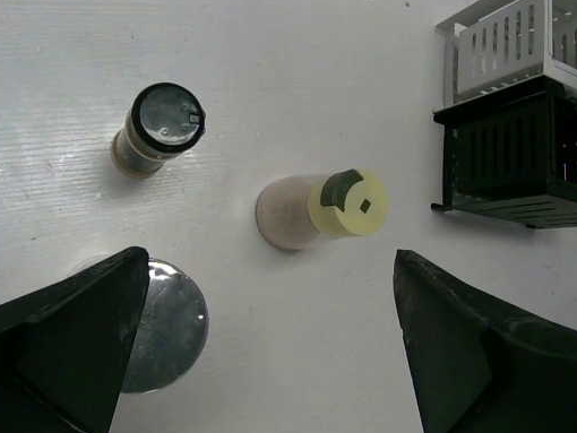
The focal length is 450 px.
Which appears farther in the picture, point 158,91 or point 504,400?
point 158,91

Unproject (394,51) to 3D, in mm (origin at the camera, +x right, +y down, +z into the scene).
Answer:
(115, -179, 478)

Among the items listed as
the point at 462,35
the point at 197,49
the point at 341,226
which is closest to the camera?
the point at 341,226

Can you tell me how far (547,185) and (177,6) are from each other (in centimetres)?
34.7

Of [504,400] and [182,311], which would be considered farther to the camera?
[182,311]

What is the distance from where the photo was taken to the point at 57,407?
9.2 centimetres

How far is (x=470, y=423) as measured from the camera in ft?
0.29

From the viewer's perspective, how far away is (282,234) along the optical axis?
36.4 cm

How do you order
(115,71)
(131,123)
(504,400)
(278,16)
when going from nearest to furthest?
1. (504,400)
2. (131,123)
3. (115,71)
4. (278,16)

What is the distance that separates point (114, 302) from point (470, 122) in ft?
1.44

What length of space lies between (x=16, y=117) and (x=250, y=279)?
21.2 cm

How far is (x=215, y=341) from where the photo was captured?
0.36 m

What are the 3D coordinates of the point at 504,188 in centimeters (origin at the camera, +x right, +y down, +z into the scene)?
(20.3, -2.7, 41.8)

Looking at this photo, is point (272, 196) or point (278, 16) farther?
point (278, 16)

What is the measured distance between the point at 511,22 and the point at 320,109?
20.8 cm

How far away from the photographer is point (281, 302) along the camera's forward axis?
1.276 feet

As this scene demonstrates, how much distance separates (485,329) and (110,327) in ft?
0.30

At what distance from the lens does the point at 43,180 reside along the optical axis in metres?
0.31

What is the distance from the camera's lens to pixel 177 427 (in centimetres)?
33.8

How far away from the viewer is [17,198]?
0.30 m

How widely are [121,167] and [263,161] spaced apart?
0.12m

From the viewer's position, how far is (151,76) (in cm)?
34.9

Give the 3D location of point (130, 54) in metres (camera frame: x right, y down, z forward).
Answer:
(-0.124, -0.127, 0.343)
